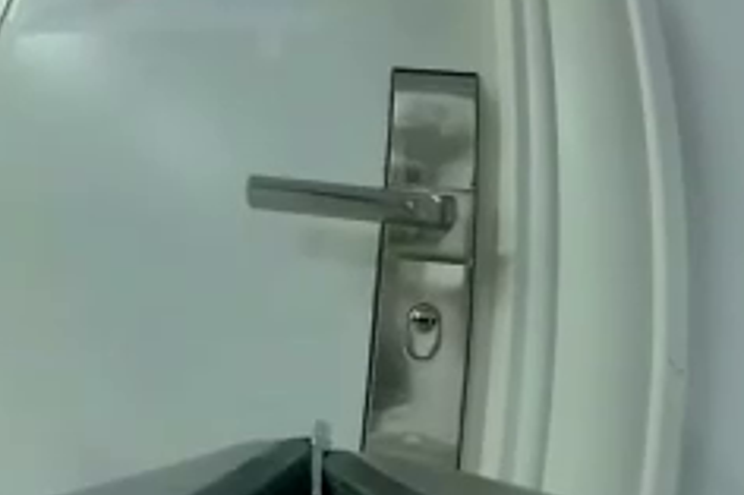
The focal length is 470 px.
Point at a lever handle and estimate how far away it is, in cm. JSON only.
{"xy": [342, 197], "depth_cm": 29.2}
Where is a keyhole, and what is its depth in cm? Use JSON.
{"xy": [424, 326], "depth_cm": 32.9}
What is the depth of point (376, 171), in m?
0.368
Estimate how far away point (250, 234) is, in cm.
36.5
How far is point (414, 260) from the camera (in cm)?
34.2
